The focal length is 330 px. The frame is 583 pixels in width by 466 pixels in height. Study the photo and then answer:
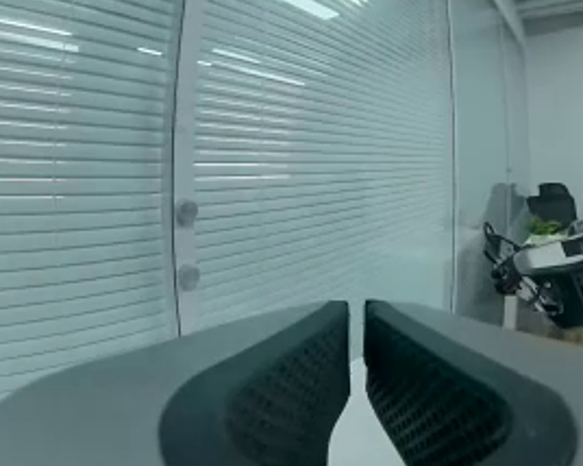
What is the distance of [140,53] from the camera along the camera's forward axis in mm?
448

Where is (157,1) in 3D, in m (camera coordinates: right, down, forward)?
(-0.235, -0.355, 0.439)

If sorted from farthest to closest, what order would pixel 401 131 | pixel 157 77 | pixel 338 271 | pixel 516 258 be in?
pixel 401 131
pixel 338 271
pixel 157 77
pixel 516 258

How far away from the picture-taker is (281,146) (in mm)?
660

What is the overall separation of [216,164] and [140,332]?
0.299m

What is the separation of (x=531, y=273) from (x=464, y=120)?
4.354 ft

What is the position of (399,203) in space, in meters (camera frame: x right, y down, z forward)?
(0.338, -0.085, 1.001)

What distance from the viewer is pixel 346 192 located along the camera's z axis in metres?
0.817

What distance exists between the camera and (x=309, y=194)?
730 millimetres

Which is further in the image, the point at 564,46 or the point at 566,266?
the point at 564,46

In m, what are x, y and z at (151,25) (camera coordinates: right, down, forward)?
(-0.238, -0.312, 0.446)

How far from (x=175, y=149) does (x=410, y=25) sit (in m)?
0.954

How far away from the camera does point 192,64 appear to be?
501 mm

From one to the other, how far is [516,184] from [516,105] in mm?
713

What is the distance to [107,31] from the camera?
1.337 ft

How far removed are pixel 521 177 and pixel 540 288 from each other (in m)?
2.853

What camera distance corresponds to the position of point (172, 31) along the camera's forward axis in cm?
46.8

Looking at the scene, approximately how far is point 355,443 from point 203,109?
0.635m

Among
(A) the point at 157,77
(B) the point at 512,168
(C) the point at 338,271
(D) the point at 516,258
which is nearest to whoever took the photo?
(D) the point at 516,258

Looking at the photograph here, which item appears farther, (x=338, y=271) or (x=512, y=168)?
(x=512, y=168)

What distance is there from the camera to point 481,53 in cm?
151.8

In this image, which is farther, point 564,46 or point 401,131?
point 564,46

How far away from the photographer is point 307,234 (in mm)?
740
